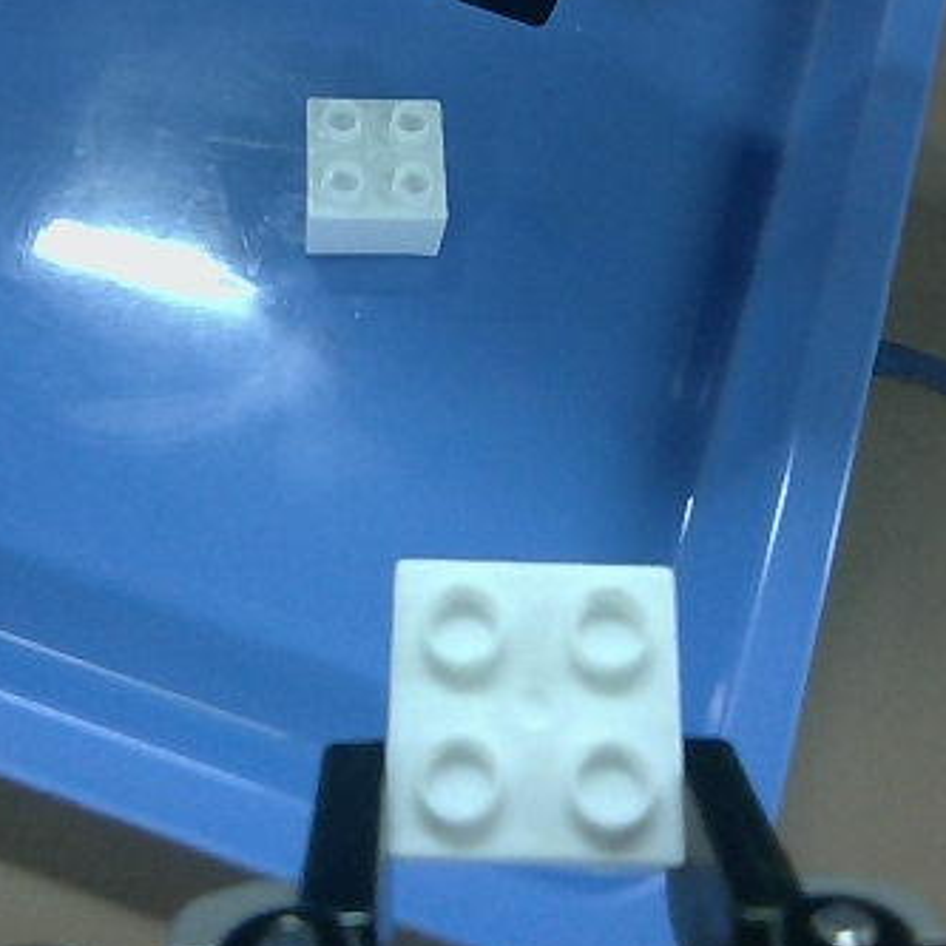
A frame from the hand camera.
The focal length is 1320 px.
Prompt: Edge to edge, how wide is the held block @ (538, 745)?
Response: That'd be about 31 millimeters.

